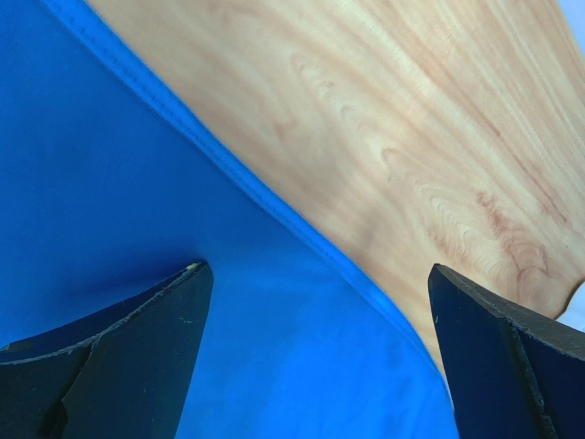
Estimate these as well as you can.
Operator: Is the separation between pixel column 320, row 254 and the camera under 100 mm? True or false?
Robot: False
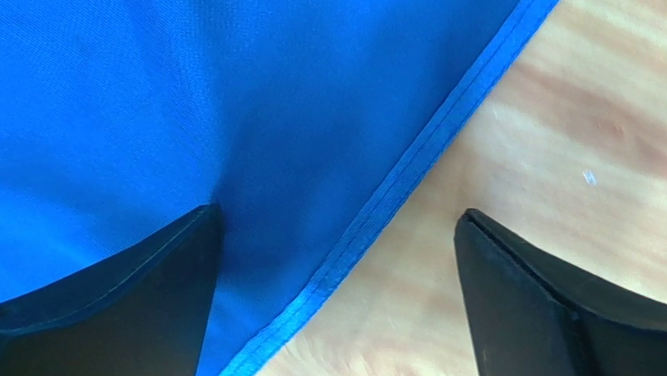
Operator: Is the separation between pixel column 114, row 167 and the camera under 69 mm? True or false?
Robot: False
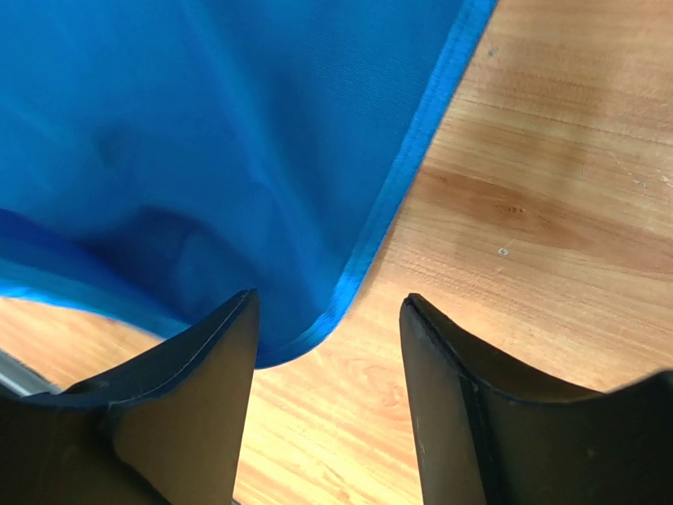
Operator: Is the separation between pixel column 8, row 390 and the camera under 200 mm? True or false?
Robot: False
